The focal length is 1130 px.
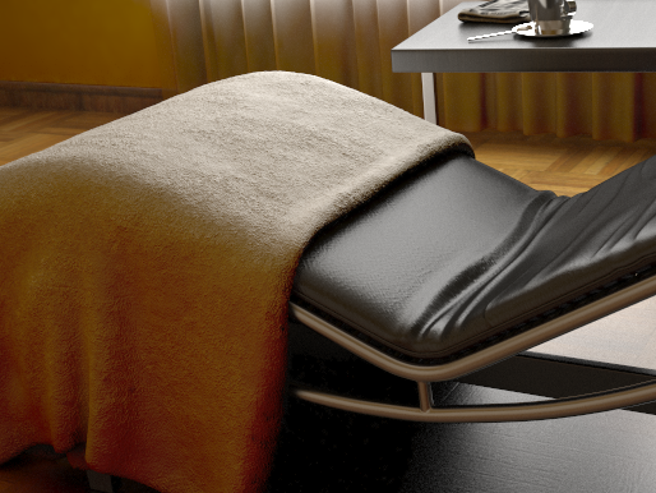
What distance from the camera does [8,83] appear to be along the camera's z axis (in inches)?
168

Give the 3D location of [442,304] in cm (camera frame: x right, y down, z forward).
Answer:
(15, 8, 147)

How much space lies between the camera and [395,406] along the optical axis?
1427 mm

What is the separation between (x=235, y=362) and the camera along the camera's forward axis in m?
1.48

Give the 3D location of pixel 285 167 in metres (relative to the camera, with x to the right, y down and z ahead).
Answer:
(-0.06, -0.11, 1.63)

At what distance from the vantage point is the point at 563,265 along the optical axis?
4.24 ft

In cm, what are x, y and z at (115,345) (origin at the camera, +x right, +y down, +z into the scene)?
(-29, 13, 157)

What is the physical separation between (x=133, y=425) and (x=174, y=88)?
7.62ft

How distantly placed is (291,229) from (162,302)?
8.0 inches

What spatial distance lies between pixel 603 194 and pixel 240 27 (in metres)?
2.14

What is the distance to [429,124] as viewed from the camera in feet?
6.18

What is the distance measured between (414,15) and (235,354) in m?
1.95

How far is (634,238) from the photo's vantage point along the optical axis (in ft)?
4.00

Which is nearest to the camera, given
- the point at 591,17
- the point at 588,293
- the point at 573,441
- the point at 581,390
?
the point at 588,293

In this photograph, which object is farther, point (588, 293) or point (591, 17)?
point (591, 17)

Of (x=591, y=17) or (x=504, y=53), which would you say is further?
(x=591, y=17)

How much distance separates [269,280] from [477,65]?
0.77m

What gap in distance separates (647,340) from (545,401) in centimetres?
76

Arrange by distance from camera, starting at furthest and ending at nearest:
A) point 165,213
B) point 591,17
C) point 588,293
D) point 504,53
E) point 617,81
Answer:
point 617,81 → point 591,17 → point 504,53 → point 165,213 → point 588,293

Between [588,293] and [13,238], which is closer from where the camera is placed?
[588,293]

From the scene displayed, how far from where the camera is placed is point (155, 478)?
162 centimetres

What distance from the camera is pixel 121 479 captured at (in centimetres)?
176

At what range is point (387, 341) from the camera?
1.41 metres
